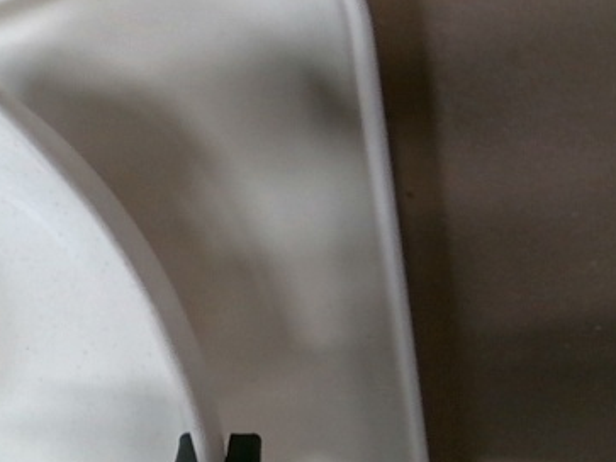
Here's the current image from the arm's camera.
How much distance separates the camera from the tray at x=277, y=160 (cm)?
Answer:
17.5
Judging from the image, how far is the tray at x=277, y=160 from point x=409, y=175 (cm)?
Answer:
3.6
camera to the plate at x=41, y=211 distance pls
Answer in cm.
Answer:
17.2
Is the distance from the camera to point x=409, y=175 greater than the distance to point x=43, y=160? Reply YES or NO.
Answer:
YES
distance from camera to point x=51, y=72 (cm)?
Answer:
20.7
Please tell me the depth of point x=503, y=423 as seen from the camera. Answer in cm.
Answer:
16.6
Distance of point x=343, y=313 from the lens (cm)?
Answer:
17.8
